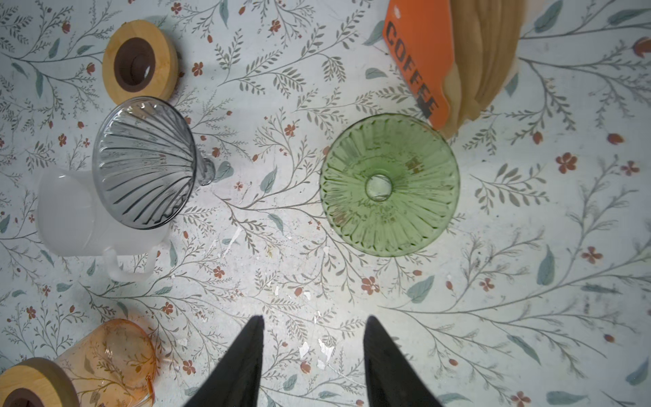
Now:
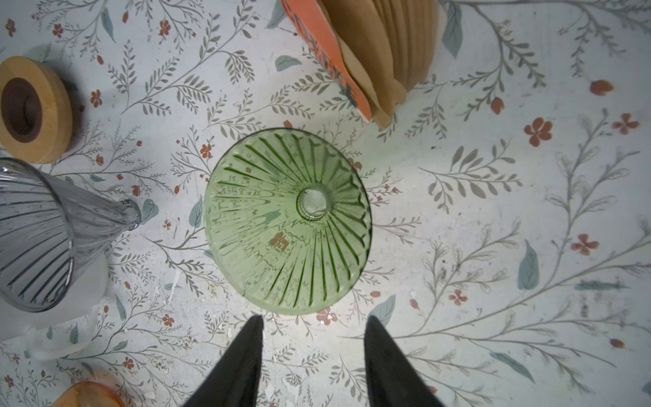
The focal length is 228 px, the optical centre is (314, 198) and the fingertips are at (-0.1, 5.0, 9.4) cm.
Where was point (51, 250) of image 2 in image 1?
[158, 179]
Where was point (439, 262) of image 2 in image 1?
[475, 253]
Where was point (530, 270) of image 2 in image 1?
[548, 270]
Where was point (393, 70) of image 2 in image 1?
[476, 94]
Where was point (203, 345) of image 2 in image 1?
[248, 300]
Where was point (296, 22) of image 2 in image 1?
[394, 45]
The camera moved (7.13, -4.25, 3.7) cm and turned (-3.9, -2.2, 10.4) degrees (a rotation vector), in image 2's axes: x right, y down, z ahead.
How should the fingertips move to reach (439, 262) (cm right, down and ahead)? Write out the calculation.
Match in image 1: (475, 253)
Lens distortion: small
Without the rotation = (475, 253) rotated by (3.9, 2.2, -10.4) degrees = (493, 207)
Disparity in y = 207 − 262 = -55 px
Pixels from centre = 207 − 198 = 9 px
Depth = (focal length × move down − pixels from centre × move ahead) / disparity = (228 × (-4.25) − 9 × 3.7) / (-55) = (-969 − 33.3) / (-55) = -1002.3 / (-55) = 18.2 cm
Right of the camera ≈ 10.0 cm
Down from the camera ≈ 4.8 cm
Offset = (right, down, depth) − fingertips = (10.0, 4.8, 18.2) − (-0.1, 5.0, 9.4) = (10.1, -0.2, 8.8) cm
If I closed now, would that point be between the fingertips? no
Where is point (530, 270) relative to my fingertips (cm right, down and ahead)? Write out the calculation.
Match in image 1: (548, 270)
Lens distortion: small
Without the rotation = (548, 270) rotated by (3.9, 2.2, -10.4) degrees = (572, 211)
Disparity in y = 211 − 270 = -59 px
Pixels from centre = 211 − 198 = 13 px
Depth = (focal length × move down − pixels from centre × move ahead) / disparity = (228 × (-4.25) − 13 × 3.7) / (-59) = (-969 − 48.1) / (-59) = -1017.1 / (-59) = 17.2 cm
Right of the camera ≈ 16.4 cm
Down from the camera ≈ 5.2 cm
Offset = (right, down, depth) − fingertips = (16.4, 5.2, 17.2) − (-0.1, 5.0, 9.4) = (16.5, 0.2, 7.8) cm
If I closed now, would that point be between the fingertips? no
